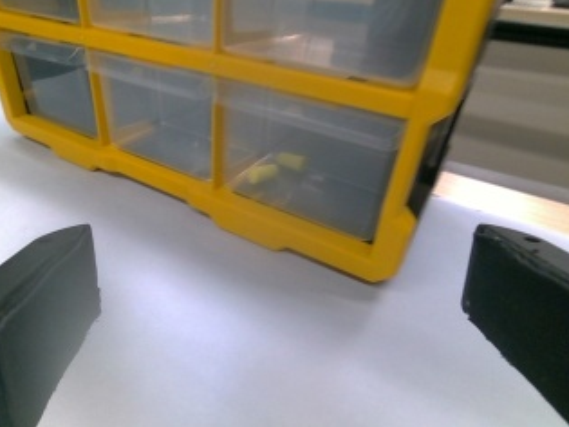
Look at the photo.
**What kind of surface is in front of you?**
It is a smooth, plain white surface, like a tabletop.

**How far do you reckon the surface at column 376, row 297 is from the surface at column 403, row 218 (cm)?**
~5.5 cm.

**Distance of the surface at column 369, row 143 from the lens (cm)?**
~20.5 cm.

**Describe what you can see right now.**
Between my two dark gripper fingers I see a yellow-framed organizer with clear drawers standing on a white surface, with two small yellow pieces inside one of the drawers.

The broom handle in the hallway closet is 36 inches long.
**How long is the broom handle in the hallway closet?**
The broom handle in the hallway closet is 36 inches long.

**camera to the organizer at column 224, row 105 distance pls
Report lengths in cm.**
~23.8 cm.

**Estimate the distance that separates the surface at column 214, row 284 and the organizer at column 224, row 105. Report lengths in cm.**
~11.0 cm.

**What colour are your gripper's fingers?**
Black or dark grey

